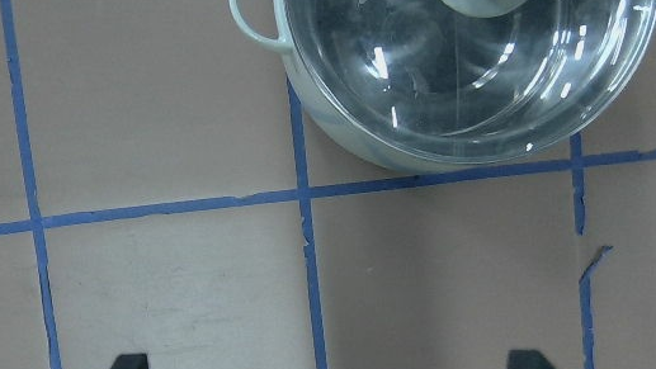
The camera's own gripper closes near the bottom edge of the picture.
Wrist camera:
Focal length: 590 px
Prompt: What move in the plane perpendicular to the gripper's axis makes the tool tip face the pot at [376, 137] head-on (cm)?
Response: right: 4.2 cm / up: 4.7 cm

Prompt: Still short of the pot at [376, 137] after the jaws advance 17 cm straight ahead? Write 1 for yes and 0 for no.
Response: 1

